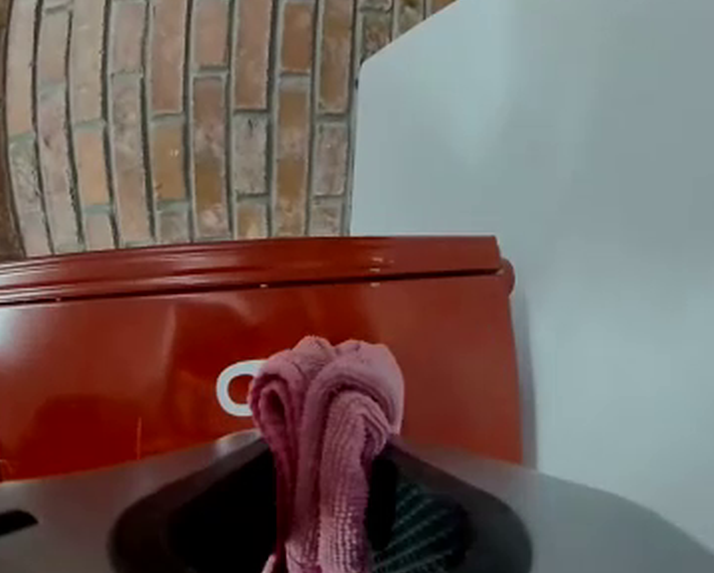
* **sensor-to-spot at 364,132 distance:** 40.3 cm
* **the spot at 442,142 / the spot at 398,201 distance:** 9.6 cm
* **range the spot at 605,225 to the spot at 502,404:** 11.7 cm
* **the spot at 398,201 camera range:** 34.0 cm
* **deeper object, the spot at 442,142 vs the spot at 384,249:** The spot at 442,142
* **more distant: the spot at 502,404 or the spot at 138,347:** The spot at 502,404
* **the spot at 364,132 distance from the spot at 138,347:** 40.0 cm
